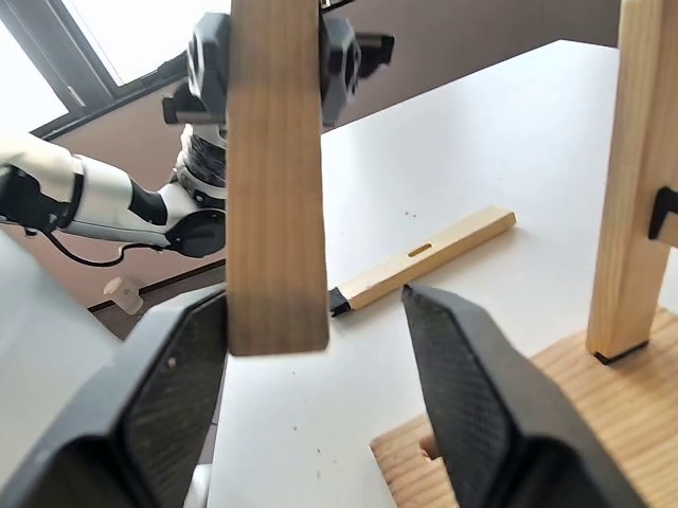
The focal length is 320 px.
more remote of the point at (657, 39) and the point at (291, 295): point at (657, 39)
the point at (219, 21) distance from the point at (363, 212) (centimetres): 37.8
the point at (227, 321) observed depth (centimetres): 9.4
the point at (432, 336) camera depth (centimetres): 8.1
